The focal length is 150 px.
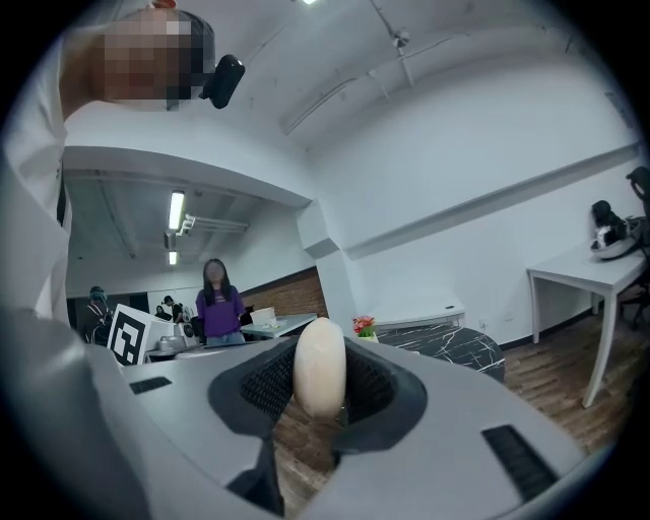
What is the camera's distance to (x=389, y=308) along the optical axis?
136.2 centimetres

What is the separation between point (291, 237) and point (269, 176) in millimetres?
1072

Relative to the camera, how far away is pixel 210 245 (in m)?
4.05

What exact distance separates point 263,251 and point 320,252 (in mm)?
1450

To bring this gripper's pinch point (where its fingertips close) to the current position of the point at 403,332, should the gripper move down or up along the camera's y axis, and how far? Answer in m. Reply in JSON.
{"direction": "down", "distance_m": 0.393}

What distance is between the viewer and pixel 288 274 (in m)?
2.37

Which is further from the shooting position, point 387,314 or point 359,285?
point 359,285

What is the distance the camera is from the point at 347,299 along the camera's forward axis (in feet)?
5.51

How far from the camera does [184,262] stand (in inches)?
173.11

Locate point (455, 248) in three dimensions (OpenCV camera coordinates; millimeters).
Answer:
(1222, -128, 1163)

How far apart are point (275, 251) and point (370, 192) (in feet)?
5.80

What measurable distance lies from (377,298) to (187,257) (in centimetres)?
583.7

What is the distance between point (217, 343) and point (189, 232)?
2780mm

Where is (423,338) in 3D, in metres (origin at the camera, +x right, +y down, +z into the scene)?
(0.538, 0.414, 0.694)

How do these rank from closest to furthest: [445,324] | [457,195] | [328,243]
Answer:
[445,324], [457,195], [328,243]

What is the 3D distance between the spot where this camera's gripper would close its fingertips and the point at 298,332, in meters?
2.71

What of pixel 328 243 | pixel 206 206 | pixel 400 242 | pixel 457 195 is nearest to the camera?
pixel 457 195

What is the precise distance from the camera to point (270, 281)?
8.889 ft

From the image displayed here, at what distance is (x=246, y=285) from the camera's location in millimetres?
3298

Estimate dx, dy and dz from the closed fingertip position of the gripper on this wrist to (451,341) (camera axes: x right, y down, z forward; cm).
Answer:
(61.1, 32.3, 44.5)

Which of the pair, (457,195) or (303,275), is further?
(303,275)

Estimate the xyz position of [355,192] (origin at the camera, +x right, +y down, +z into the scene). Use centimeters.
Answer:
(36.0, -77.0, 159.0)

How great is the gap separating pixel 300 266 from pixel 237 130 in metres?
1.82

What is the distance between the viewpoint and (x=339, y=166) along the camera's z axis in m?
1.69

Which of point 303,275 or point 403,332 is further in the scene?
point 303,275

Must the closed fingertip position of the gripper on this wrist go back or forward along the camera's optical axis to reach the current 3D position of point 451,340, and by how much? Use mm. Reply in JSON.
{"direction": "forward", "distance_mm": 455}

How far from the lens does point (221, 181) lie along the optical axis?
1.09m
